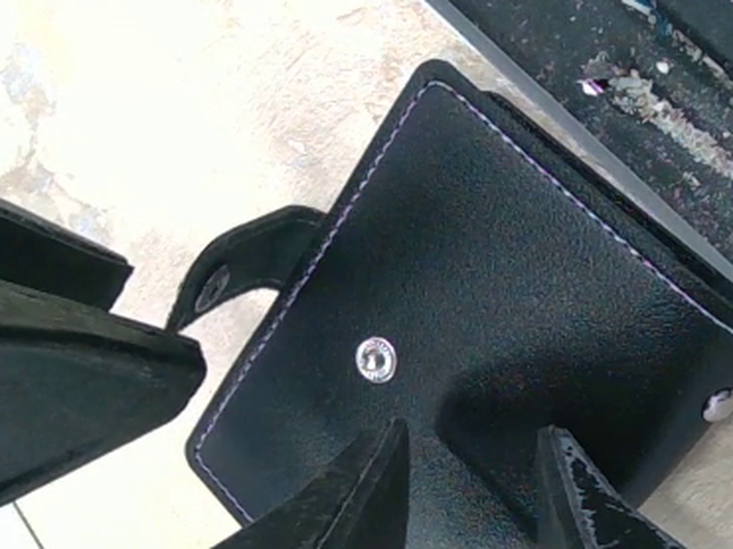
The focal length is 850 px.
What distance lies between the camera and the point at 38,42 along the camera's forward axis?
0.800 ft

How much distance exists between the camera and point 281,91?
0.20 meters

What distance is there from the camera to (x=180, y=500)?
225mm

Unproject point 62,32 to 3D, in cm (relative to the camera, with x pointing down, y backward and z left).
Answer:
(-6.2, -23.8, 7.7)

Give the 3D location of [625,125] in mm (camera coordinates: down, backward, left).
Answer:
(-30, -166, -52)

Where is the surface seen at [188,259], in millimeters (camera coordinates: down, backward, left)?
(-3, -216, 42)

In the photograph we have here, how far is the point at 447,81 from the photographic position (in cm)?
15.0

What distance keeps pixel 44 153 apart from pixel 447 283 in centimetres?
14.0

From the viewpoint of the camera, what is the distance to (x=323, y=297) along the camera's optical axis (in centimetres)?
16.9

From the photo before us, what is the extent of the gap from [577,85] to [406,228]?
4.9 centimetres

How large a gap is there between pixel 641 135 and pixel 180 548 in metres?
0.15

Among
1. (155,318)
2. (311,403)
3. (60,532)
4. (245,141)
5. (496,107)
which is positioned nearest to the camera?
(496,107)

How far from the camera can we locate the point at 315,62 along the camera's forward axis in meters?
0.19

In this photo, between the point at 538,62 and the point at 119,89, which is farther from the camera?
the point at 119,89

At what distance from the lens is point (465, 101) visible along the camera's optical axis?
0.15m

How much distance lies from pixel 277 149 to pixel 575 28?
71 millimetres

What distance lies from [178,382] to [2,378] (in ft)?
0.09

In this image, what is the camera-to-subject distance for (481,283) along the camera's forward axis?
150mm

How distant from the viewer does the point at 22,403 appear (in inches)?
4.95

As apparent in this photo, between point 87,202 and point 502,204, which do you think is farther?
point 87,202

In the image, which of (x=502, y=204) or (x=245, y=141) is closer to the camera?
(x=502, y=204)

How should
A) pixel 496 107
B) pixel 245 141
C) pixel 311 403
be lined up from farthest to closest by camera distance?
pixel 245 141 → pixel 311 403 → pixel 496 107

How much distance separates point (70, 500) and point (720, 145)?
0.652 ft
